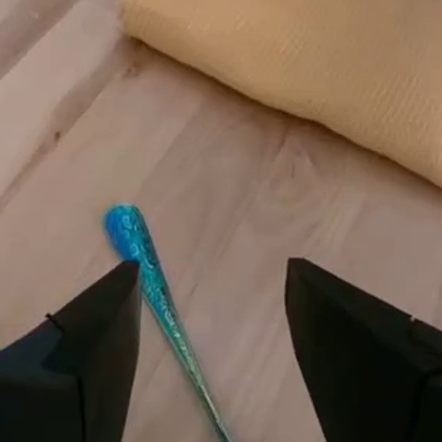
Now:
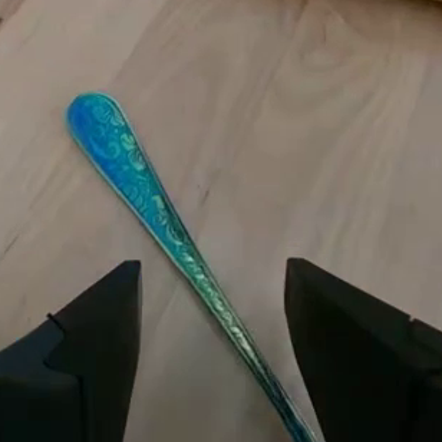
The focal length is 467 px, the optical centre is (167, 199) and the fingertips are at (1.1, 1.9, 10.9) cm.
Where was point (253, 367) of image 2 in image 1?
[210, 413]
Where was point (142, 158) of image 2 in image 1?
[153, 257]
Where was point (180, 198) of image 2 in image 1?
[176, 290]
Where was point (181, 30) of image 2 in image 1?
[190, 156]
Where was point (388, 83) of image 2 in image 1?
[332, 217]
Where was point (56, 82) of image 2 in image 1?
[97, 194]
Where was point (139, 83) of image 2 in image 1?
[155, 199]
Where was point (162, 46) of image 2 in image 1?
[175, 169]
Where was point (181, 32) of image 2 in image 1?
[189, 157]
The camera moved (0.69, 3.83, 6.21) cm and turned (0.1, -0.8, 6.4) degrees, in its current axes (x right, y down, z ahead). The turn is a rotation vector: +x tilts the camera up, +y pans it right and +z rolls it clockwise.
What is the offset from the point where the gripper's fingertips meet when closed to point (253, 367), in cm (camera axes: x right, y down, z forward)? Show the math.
In image 1: (210, 413)
Lens distortion: small
Corrected for the turn = (210, 413) rotated by (-0.1, 0.8, -6.4) degrees = (240, 408)
Shift in y = 408 - 367 = 41 px
Pixels from centre = 408 - 199 = 209 px
Depth = (focal length * move down - pixels from centre * move ahead) / shift = (467 * 3.83 - 209 * 6.21) / 41 = (1788.61 - 1297.89) / 41 = 490.72 / 41 = 12.0 cm
Right of the camera = (x - centre x) * depth / focal length = (253 - 167) * 12.0 / 467 = 2.2 cm
Down from the camera = (y - centre y) * depth / focal length = (367 - 199) * 12.0 / 467 = 4.3 cm
From the fingertips = (right, down, depth) - fingertips = (2.2, 4.3, 12.0) - (1.1, 1.9, 10.9) = (1.1, 2.4, 1.1) cm
Between the fingers? no
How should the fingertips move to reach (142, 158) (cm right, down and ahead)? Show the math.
In image 1: (153, 257)
Lens distortion: small
Corrected for the turn = (153, 257) rotated by (-0.1, 0.8, -6.4) degrees = (166, 259)
Shift in y = 259 - 158 = 101 px
Pixels from centre = 259 - 199 = 60 px
Depth = (focal length * move down - pixels from centre * move ahead) / shift = (467 * 3.83 - 60 * 6.21) / 101 = (1788.61 - 372.6) / 101 = 1416.01 / 101 = 14.0 cm
Right of the camera = (x - centre x) * depth / focal length = (142 - 167) * 14.0 / 467 = -0.7 cm
Down from the camera = (y - centre y) * depth / focal length = (158 - 199) * 14.0 / 467 = -1.2 cm
From the fingertips = (right, down, depth) - fingertips = (-0.7, -1.2, 14.0) - (1.1, 1.9, 10.9) = (-1.8, -3.1, 3.1) cm
Between the fingers? no
